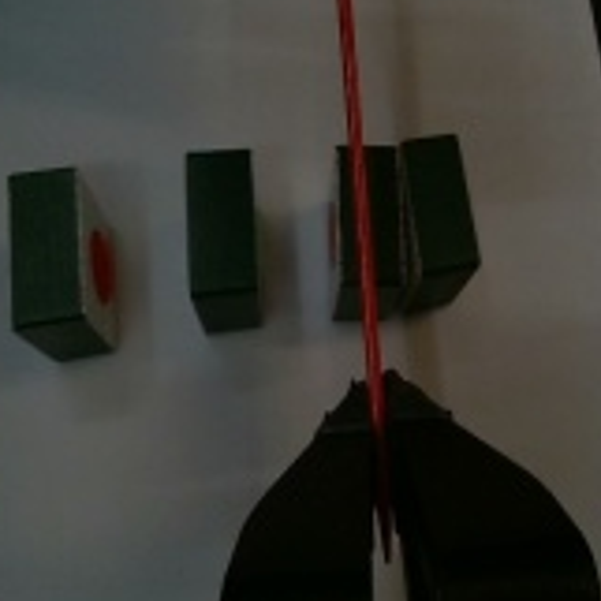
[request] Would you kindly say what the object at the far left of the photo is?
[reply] A dark green block with a red spot
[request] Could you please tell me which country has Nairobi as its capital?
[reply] Kenya
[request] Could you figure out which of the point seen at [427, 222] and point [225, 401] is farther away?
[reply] point [225, 401]
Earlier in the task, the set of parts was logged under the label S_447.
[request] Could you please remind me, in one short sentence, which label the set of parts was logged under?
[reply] The set of parts was logged under the label S_447.
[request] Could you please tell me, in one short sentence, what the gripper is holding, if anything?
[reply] The gripper is holding a thin, red, stick-like object.
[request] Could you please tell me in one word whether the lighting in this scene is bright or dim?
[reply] Dim
